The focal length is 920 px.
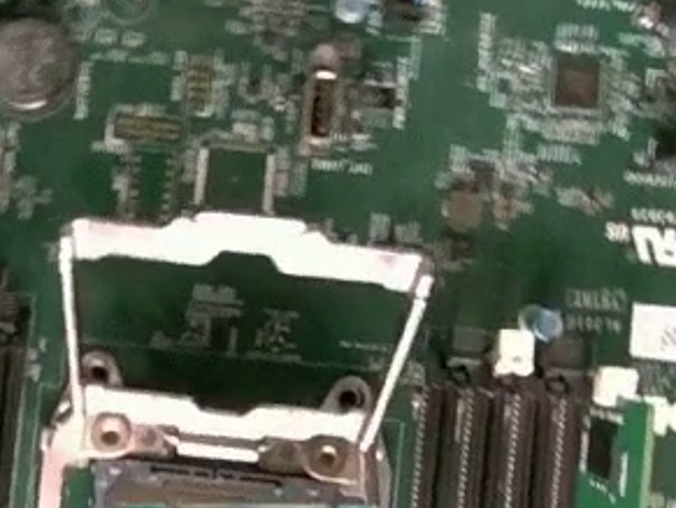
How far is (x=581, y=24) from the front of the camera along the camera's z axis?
218 millimetres

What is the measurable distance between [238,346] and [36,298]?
0.05m

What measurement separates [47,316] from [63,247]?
5.8cm

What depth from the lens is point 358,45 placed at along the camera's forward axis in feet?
0.69

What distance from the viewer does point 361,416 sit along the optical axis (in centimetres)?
19.0

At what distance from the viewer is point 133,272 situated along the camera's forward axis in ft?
0.66

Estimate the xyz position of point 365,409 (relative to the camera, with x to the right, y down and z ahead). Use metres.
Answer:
(0.005, 0.034, 0.203)

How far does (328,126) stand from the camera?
0.639 feet

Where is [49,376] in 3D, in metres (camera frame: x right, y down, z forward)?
(-0.063, 0.027, 0.196)

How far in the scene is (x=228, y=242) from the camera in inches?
5.83

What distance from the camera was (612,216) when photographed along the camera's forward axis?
0.22 meters

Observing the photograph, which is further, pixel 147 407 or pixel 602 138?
pixel 602 138

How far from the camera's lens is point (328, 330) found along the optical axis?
20.6cm

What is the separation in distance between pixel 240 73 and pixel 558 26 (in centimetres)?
7.2

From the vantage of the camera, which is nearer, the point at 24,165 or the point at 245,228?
the point at 245,228

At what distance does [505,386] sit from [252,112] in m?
0.08
